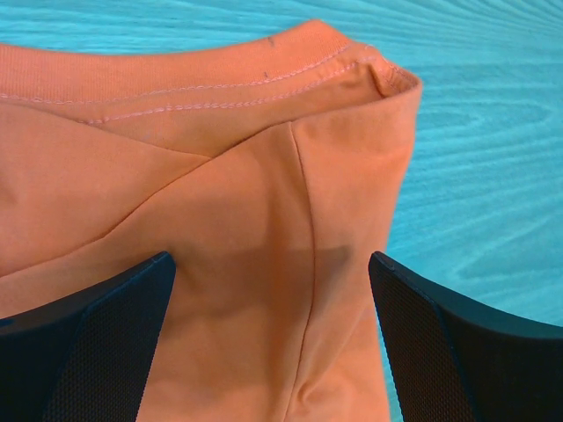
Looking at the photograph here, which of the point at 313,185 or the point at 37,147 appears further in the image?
the point at 313,185

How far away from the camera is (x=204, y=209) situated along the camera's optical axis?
14.8cm

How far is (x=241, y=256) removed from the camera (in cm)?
15.8

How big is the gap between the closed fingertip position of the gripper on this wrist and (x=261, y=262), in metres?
0.013

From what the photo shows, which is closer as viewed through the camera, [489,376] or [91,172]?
[489,376]

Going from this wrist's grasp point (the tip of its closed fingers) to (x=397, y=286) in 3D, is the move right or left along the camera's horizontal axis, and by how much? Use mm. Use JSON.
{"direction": "right", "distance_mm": 43}

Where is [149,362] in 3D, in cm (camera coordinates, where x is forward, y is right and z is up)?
(12.2, -4.8, -5.3)

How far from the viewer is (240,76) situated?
0.496 ft

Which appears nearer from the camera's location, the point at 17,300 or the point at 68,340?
the point at 68,340

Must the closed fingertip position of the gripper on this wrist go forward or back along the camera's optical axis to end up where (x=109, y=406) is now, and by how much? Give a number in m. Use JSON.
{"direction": "back", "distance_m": 0.055}

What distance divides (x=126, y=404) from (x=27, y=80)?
11.9cm

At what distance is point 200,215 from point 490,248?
190 millimetres

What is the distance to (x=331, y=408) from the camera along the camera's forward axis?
0.608 feet

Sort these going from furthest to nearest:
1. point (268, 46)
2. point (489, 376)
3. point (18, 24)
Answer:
1. point (268, 46)
2. point (18, 24)
3. point (489, 376)

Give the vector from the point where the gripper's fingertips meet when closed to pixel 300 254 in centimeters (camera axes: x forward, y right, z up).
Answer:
(1.3, 1.4, 0.0)

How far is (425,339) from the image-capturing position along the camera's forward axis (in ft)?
0.292

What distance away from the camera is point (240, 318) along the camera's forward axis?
163 mm

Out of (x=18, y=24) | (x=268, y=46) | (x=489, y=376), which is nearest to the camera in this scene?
(x=489, y=376)

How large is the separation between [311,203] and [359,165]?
36mm

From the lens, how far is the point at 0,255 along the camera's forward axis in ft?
0.417

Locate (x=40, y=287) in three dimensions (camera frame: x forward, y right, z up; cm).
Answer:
(13.2, -9.4, -2.8)

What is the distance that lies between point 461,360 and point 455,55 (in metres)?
0.185

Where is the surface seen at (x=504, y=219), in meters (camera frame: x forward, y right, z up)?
(0.226, 0.146, -0.003)

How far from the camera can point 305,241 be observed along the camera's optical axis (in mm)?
161

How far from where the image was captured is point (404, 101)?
177 millimetres

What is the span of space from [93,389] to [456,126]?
0.214 metres

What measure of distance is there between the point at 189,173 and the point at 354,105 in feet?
0.290
